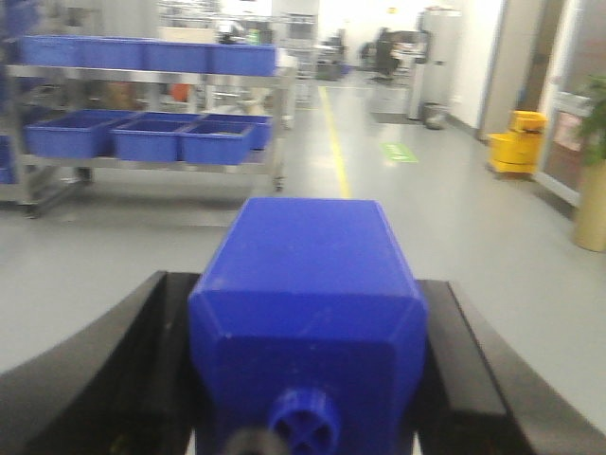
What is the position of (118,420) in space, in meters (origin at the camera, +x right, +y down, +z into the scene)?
(-0.028, 0.034, 0.076)

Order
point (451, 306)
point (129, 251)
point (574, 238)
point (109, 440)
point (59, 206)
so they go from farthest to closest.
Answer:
point (59, 206), point (574, 238), point (129, 251), point (451, 306), point (109, 440)

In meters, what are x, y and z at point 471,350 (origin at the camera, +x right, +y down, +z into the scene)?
(0.033, 0.026, 0.086)

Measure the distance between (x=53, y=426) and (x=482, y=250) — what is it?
2.654 metres

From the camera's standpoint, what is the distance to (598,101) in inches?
91.79

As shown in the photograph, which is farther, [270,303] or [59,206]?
[59,206]

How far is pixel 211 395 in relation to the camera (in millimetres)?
83

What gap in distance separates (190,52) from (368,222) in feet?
8.434

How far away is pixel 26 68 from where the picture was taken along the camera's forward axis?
2517mm

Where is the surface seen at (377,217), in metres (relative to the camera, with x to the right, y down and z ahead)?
(0.022, 0.003, 0.121)

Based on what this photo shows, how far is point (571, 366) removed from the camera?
1.637m

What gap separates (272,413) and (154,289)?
0.037m

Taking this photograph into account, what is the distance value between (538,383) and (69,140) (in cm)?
281.6

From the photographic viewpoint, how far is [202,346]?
83 mm

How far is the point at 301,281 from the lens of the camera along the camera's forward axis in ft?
0.290

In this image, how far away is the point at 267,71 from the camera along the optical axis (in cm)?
251.1

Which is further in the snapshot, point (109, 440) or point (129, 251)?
point (129, 251)

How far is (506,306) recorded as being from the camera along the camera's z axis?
1.987 meters

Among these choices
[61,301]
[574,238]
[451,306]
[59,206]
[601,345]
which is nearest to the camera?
[451,306]

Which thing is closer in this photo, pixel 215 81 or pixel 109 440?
pixel 109 440

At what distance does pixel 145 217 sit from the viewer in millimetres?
2784

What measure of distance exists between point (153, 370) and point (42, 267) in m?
2.406

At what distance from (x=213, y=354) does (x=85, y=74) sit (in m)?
2.769
